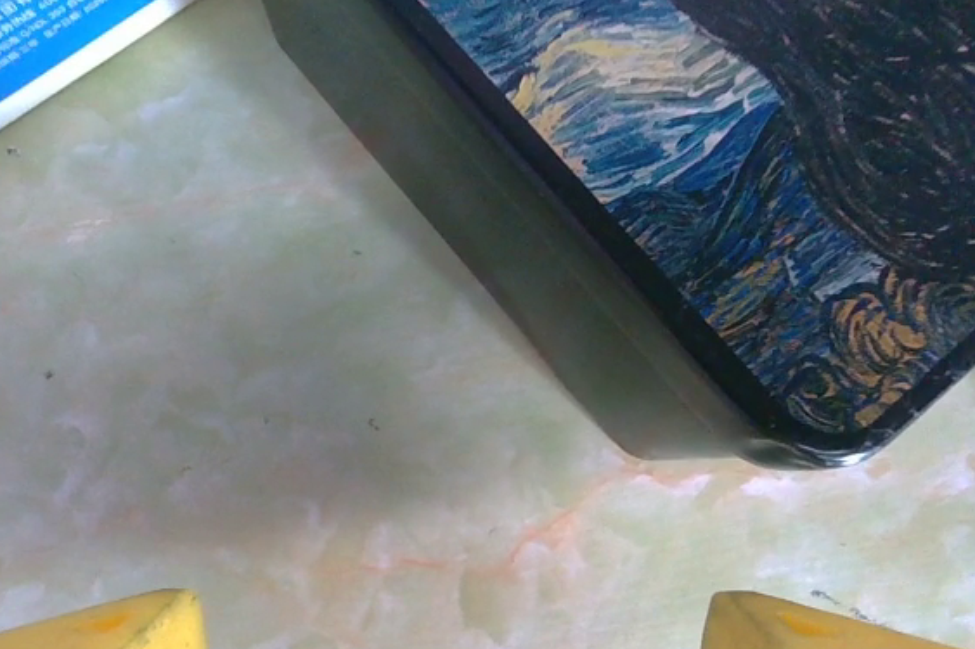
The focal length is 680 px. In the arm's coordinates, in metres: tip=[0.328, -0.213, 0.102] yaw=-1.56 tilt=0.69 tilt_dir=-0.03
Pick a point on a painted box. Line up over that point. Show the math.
Painted box: at (712, 170)
Going straight down, the gripper lands at: (442, 541)
Offset right in the picture ≈ 0.041 m
Offset up in the picture ≈ 0.062 m
Picture right, in the arm's axes = (cos(yaw), sin(yaw)) = (cos(-1.56), sin(-1.56)) = (0.011, -1.000)
Picture up, in the arm's axes = (-sin(yaw), cos(yaw)) = (1.000, 0.011)
Move = offset right × picture right + offset up × picture up = 0.041 × (0.011, -1.000) + 0.062 × (1.000, 0.011) = (0.062, -0.040) m
Target = tip + move = (0.328, -0.213) + (0.062, -0.040) = (0.390, -0.253) m
Distance to move = √(0.062² + (-0.040)²) = 0.074 m
Lined up to begin with (within 0.02 m)? 0.074 ≥ 0.02, so no
